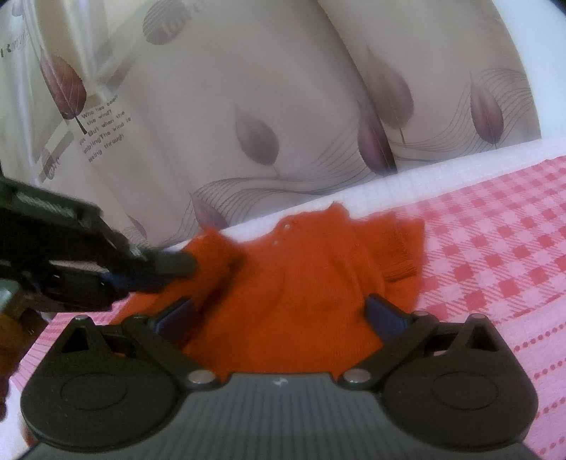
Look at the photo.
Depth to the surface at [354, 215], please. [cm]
26.3 cm
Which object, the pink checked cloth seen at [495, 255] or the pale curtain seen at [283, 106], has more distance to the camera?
the pale curtain
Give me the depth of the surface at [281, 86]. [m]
0.289 m
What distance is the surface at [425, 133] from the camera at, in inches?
9.9 in
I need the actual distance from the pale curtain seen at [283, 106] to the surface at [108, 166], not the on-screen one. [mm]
306 mm
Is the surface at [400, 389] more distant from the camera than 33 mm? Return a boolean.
true
